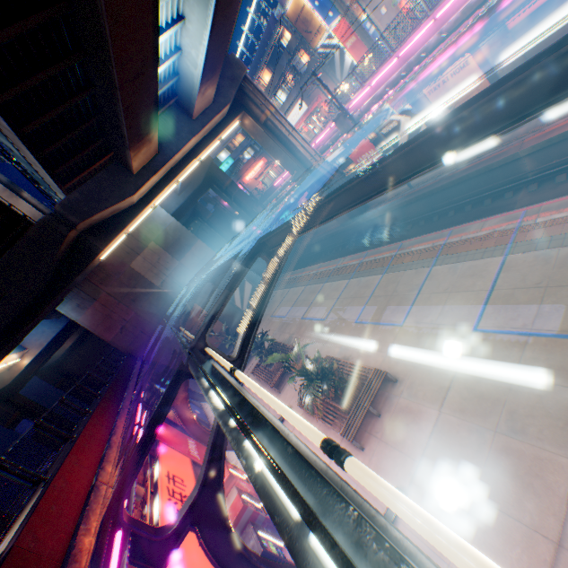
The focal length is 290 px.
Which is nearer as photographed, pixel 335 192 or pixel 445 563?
pixel 335 192

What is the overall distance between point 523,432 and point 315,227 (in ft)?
22.3

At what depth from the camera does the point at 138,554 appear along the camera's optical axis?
5.10 metres

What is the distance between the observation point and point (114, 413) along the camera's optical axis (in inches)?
467

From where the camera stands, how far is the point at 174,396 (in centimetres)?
546

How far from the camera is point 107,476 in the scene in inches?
295

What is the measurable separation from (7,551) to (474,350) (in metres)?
11.3

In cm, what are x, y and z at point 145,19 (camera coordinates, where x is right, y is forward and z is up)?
(-439, 914, 841)

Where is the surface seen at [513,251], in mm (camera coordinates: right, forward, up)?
(8036, 10037, 1133)

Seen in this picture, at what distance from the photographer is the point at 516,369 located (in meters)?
7.48

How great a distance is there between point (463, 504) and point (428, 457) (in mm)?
1290

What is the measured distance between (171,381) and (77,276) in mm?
15315

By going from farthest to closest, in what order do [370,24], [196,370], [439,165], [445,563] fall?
[370,24]
[445,563]
[196,370]
[439,165]

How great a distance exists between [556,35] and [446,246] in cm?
960

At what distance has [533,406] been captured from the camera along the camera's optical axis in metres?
6.68

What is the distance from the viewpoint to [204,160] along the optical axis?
3297cm

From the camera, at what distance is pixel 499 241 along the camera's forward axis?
10835 mm

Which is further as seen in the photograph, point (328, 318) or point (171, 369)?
point (171, 369)

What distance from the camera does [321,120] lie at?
1603 inches

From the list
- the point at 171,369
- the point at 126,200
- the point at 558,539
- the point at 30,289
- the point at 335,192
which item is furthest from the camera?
the point at 171,369

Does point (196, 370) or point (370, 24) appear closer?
point (196, 370)

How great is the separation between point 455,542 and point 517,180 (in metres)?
18.4

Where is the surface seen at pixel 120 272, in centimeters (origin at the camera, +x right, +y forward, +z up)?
(-1450, 2551, 104)
